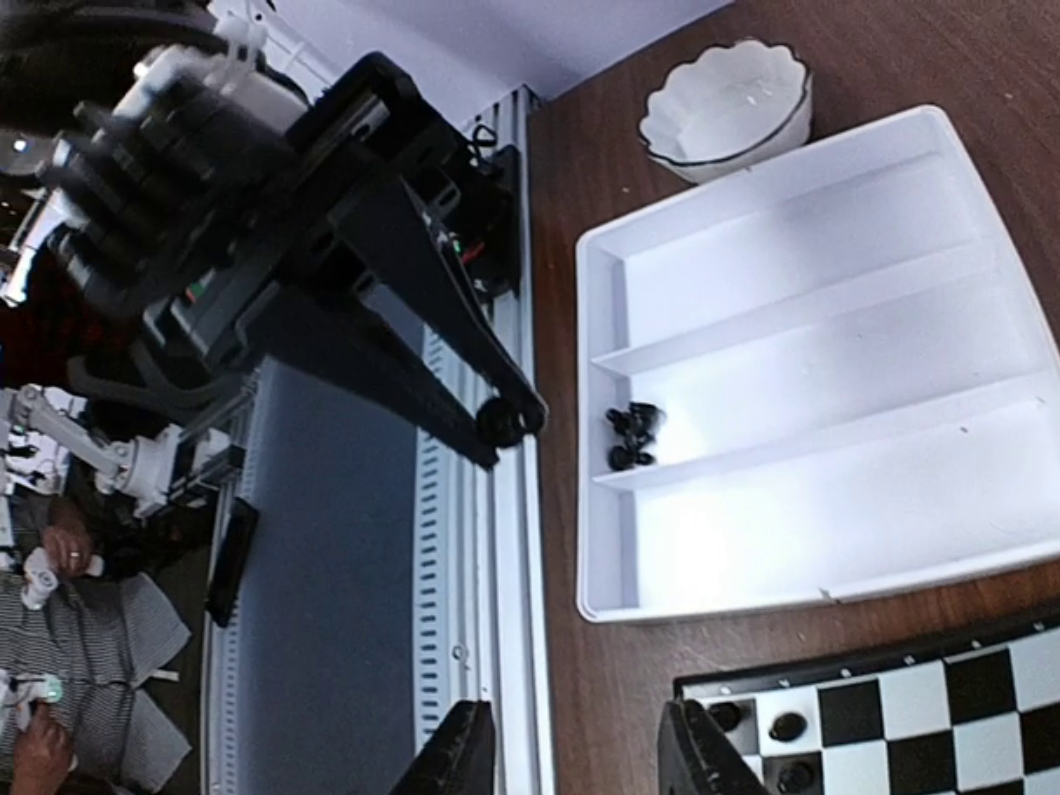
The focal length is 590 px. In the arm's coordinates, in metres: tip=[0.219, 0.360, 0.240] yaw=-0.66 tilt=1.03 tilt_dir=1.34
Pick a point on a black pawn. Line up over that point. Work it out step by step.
Black pawn: at (788, 727)
Going straight down, the gripper lands at: (829, 688)
Offset right in the image ≈ -0.021 m
Offset up in the image ≈ -0.017 m
Image right, in the arm's axes = (cos(yaw), sin(yaw)) = (cos(-0.66), sin(-0.66)) = (0.790, -0.613)
Image up, in the arm's axes = (-sin(yaw), cos(yaw)) = (0.613, 0.790)
Move = offset right × image right + offset up × image up = -0.021 × (0.790, -0.613) + (-0.017) × (0.613, 0.790) = (-0.027, -0.001) m
New position = tip + move = (0.219, 0.360) + (-0.027, -0.001) = (0.192, 0.359) m
Length of the move = √((-0.027)² + (-0.001)²) = 0.027 m
Already lined up (within 0.02 m)? 0.027 ≥ 0.02, so no
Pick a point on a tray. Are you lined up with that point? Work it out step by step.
Tray: at (827, 318)
Going straight down, the gripper lands at: (829, 688)
Offset right in the image ≈ 0.034 m
Offset up in the image ≈ 0.205 m
Image right, in the arm's axes = (cos(yaw), sin(yaw)) = (cos(-0.66), sin(-0.66)) = (0.790, -0.613)
Image up, in the arm's axes = (-sin(yaw), cos(yaw)) = (0.613, 0.790)
Move = offset right × image right + offset up × image up = 0.034 × (0.790, -0.613) + 0.205 × (0.613, 0.790) = (0.153, 0.141) m
New position = tip + move = (0.219, 0.360) + (0.153, 0.141) = (0.372, 0.501) m
Length of the move = √(0.153² + 0.141²) = 0.208 m
Lined up (within 0.02 m)? 0.208 ≥ 0.02, so no
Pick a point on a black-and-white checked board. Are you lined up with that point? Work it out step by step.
Black-and-white checked board: at (973, 733)
Going straight down, the gripper lands at: (829, 688)
Offset right in the image ≈ 0.068 m
Offset up in the image ≈ -0.033 m
Image right, in the arm's axes = (cos(yaw), sin(yaw)) = (cos(-0.66), sin(-0.66)) = (0.790, -0.613)
Image up, in the arm's axes = (-sin(yaw), cos(yaw)) = (0.613, 0.790)
Move = offset right × image right + offset up × image up = 0.068 × (0.790, -0.613) + (-0.033) × (0.613, 0.790) = (0.033, -0.068) m
New position = tip + move = (0.219, 0.360) + (0.033, -0.068) = (0.252, 0.292) m
Length of the move = √(0.033² + (-0.068)²) = 0.076 m
Lined up (within 0.02 m)? 0.076 ≥ 0.02, so no
